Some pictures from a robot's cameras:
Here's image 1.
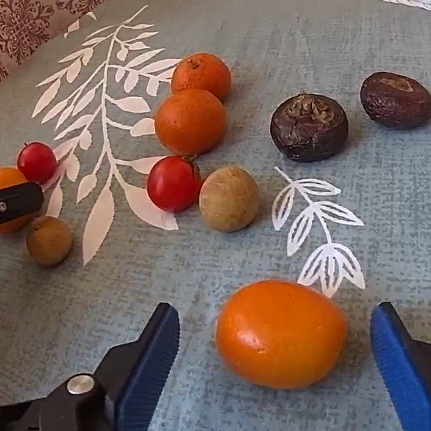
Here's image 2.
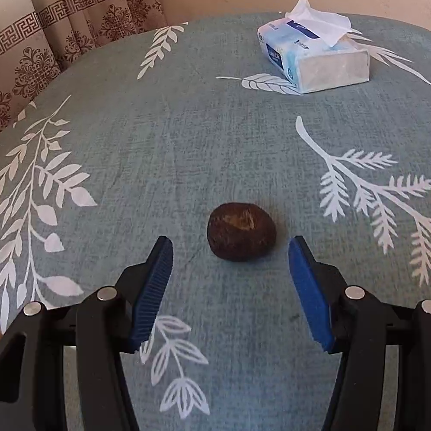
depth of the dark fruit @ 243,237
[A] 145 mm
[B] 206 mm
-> A
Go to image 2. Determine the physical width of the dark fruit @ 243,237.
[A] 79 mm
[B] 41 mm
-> B
